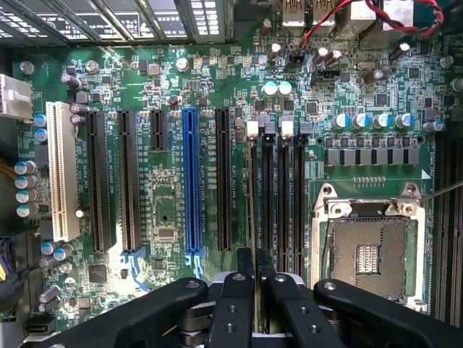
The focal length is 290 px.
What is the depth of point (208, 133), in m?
0.188
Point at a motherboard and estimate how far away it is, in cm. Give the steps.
Location: (176, 156)
Edges: (16, 180), (433, 159)
Size in the image = sqrt((433 - 16)**2 + (180 - 159)**2) = 418 px
Actual size ~ 27.4 cm
Distance = focal length * actual size / size in the image = 290 * 27.4 / 418 = 19.0 cm
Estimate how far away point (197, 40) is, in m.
0.180
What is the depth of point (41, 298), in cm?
18.3
